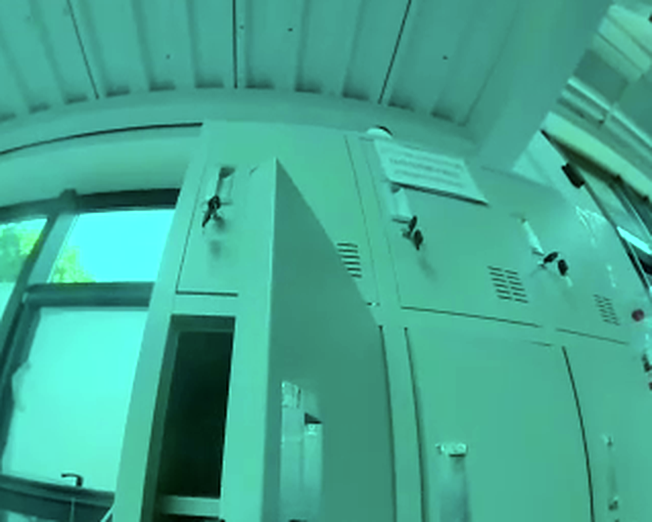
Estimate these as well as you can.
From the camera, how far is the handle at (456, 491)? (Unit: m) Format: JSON {"value_m": 0.269}
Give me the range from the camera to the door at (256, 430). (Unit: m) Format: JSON {"value_m": 0.098}
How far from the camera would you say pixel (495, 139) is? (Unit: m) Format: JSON {"value_m": 1.637}
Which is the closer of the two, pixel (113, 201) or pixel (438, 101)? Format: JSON {"value": "pixel (113, 201)"}
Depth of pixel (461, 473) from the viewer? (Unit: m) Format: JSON {"value_m": 0.284}
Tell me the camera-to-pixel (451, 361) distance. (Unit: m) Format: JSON {"value_m": 0.377}
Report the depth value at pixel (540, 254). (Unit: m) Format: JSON {"value_m": 0.586}
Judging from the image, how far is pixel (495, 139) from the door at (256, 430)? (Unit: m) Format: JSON {"value_m": 1.928}
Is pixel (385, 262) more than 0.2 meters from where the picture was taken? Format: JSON {"value": true}
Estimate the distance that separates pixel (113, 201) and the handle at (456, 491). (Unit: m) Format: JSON {"value_m": 1.890}
